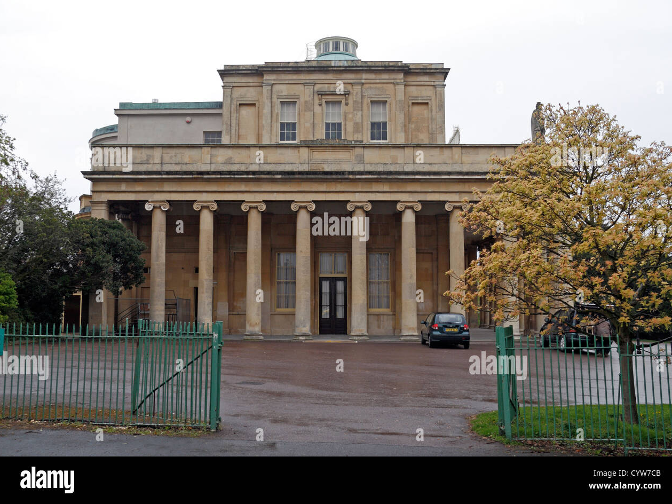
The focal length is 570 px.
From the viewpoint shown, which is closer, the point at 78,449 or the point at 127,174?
the point at 78,449

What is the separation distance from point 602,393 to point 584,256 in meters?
3.90

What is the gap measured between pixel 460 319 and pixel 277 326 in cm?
1207

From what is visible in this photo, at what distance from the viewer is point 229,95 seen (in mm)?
36180

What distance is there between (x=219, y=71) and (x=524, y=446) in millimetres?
32698

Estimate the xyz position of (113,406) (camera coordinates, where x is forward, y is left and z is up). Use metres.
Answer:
(11.52, 4.44, -3.08)

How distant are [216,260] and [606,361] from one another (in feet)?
70.1

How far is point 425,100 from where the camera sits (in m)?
35.6

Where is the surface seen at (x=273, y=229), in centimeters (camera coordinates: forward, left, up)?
(3409, 373, 135)

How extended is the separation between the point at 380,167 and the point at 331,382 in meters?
16.8

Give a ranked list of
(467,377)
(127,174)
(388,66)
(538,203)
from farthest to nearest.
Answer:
(388,66) → (127,174) → (467,377) → (538,203)

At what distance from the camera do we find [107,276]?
86.4 feet

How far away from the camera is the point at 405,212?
29.7 m

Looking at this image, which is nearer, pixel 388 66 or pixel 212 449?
pixel 212 449

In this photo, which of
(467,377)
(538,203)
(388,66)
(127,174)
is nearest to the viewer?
(538,203)

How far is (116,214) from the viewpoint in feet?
104

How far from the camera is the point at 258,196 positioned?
29.7 metres

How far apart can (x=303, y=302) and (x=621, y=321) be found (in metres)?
21.3

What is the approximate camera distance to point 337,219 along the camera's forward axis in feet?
108

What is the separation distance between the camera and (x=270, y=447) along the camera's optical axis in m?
8.14

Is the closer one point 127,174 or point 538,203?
point 538,203

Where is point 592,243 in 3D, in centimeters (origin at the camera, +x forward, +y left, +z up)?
(879, -394, 14)

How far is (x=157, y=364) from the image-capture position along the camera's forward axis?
10.3 metres
